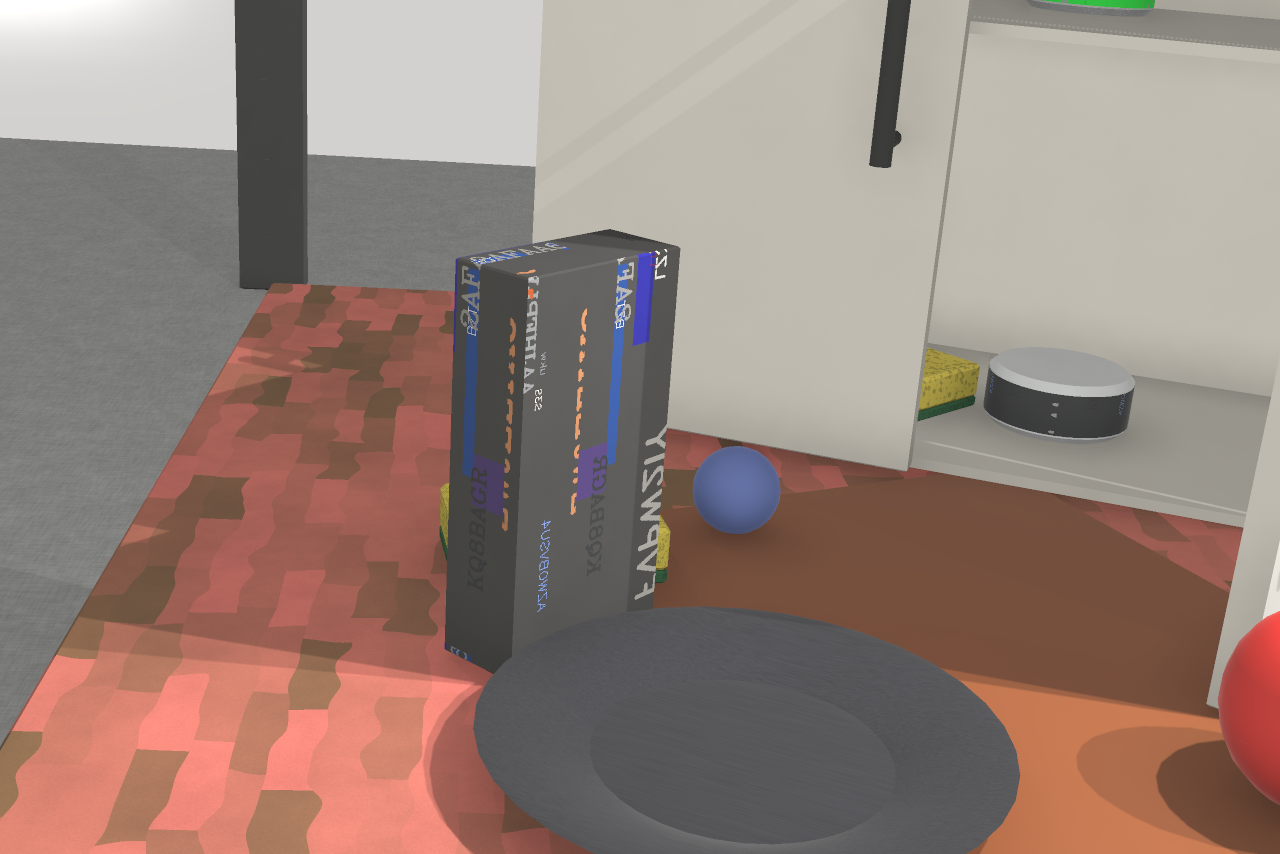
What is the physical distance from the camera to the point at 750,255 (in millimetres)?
861

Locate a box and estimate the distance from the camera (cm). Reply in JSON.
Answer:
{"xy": [556, 437], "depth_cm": 60.4}

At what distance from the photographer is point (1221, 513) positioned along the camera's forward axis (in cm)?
83.2

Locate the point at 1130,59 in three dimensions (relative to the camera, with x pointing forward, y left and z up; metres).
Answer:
(1.002, -0.310, 0.232)

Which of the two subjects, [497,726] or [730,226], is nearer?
[497,726]

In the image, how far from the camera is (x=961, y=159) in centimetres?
105.6

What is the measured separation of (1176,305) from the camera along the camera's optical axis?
1.037 m

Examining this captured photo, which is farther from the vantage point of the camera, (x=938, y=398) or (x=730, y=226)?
(x=938, y=398)

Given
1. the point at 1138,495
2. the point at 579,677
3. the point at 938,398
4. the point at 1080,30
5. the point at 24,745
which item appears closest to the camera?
the point at 24,745

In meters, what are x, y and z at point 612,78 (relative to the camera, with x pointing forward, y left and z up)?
(0.858, 0.015, 0.188)

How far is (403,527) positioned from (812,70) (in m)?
0.314

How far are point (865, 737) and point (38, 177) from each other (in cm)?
437.9

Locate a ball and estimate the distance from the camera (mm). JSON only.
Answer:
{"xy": [736, 490], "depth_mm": 753}

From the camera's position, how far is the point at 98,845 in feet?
1.672

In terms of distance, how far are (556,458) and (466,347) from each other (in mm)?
55

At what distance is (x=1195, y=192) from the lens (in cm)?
101.3

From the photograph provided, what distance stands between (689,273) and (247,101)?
2.744m

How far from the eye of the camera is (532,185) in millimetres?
4871

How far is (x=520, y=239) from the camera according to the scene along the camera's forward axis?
4180 mm
